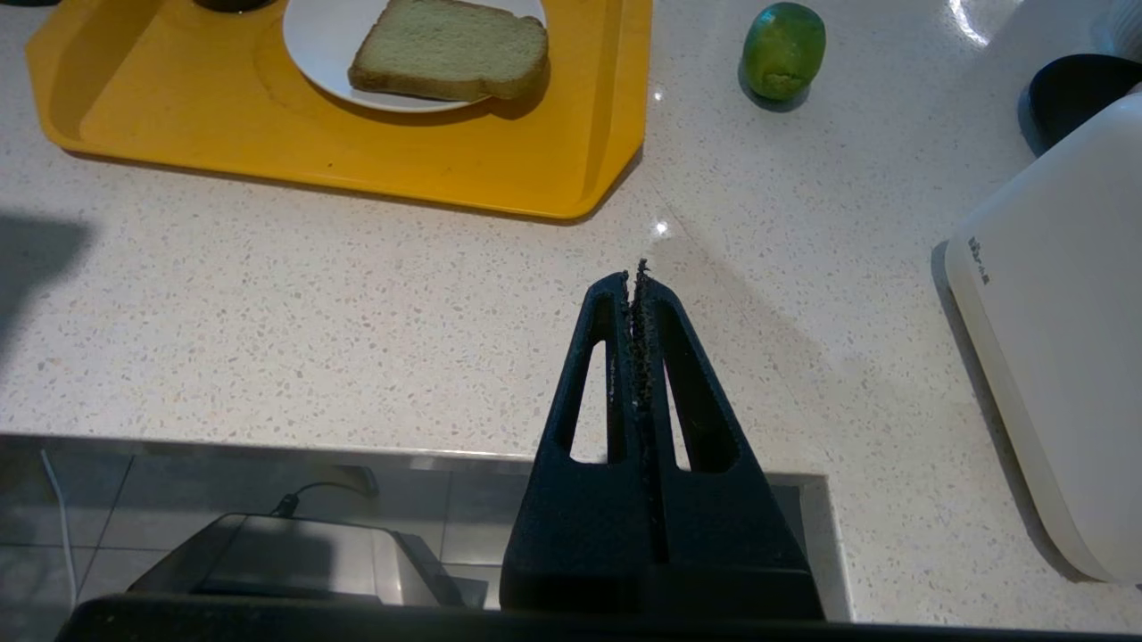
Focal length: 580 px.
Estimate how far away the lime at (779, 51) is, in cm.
45.0
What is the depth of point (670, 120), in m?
0.460
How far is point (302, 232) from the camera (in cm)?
37.9
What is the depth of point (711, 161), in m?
0.444
